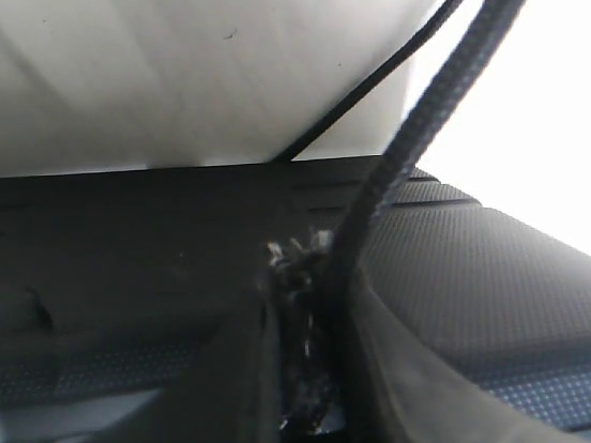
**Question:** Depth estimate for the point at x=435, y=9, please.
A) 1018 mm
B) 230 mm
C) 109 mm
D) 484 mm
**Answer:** B

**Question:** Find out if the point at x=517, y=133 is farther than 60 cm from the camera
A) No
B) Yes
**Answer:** A

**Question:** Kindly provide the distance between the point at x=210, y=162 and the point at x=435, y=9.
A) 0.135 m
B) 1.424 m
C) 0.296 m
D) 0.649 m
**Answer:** A

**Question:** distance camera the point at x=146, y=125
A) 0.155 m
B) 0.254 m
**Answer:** B

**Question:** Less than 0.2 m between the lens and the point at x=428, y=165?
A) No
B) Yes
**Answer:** A

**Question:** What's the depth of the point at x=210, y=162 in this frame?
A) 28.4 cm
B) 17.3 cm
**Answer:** A

